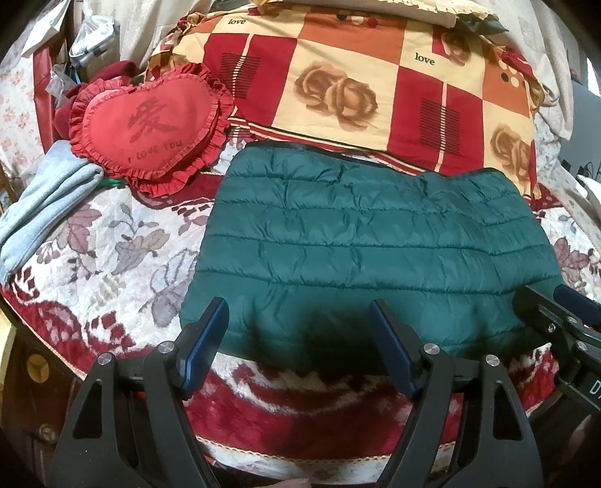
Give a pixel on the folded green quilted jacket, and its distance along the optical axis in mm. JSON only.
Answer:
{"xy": [368, 244], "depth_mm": 191}

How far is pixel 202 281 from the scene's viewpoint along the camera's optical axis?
0.623 feet

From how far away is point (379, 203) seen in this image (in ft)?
0.702

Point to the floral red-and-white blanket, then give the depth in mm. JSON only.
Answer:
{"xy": [113, 263], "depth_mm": 330}

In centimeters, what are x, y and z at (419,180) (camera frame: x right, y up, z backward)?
(15.6, 8.4, -25.9)

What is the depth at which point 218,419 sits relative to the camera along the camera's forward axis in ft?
0.538

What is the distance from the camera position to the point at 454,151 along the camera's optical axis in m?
0.446

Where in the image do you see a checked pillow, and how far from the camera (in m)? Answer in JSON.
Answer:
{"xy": [368, 86], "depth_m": 0.445}

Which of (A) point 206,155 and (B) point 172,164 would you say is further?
(A) point 206,155

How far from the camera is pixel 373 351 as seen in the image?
0.149 meters

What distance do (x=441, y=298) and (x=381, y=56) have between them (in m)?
0.581

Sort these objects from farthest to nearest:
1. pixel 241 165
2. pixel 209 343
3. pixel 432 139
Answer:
pixel 432 139
pixel 241 165
pixel 209 343

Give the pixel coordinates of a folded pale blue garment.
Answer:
(45, 210)

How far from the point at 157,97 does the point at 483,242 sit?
0.692 meters

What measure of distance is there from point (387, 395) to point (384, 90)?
59.7cm

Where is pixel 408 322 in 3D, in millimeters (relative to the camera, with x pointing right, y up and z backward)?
(80, -54, -147)

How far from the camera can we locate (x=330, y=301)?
166 millimetres

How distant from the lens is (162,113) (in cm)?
41.9

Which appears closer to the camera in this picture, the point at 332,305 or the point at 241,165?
the point at 332,305

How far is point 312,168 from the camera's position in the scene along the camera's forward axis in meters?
0.248

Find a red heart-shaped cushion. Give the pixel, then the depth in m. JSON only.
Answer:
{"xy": [150, 124], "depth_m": 0.407}

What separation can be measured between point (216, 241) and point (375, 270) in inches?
5.70
